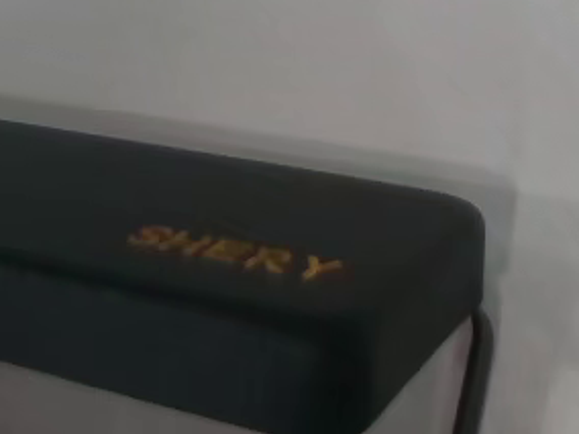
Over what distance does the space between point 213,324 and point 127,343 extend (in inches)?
0.51

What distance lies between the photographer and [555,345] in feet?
0.72

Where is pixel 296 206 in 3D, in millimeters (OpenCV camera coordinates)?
(1, -2, 203)

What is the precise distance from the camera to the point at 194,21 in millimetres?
254

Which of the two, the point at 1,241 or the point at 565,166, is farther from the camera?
the point at 565,166

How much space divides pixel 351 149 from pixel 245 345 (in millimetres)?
87

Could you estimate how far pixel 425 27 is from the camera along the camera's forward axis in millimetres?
237

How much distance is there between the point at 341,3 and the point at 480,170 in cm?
4.4

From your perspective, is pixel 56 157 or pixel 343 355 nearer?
pixel 343 355

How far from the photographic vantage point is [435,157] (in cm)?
23.3

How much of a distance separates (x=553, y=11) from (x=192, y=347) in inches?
4.18

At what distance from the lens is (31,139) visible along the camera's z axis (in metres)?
0.24

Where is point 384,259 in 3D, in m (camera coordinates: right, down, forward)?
(0.014, 0.006, 0.180)

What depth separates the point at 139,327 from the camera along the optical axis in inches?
6.46

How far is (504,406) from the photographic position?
222 mm

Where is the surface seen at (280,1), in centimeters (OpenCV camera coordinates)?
(-0.2, -4.4, 24.8)

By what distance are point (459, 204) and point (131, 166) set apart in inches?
2.32

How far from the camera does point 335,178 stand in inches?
9.00

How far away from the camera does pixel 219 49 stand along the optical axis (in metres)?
0.25

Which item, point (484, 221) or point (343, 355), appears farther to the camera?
point (484, 221)

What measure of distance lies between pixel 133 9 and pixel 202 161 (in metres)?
0.05
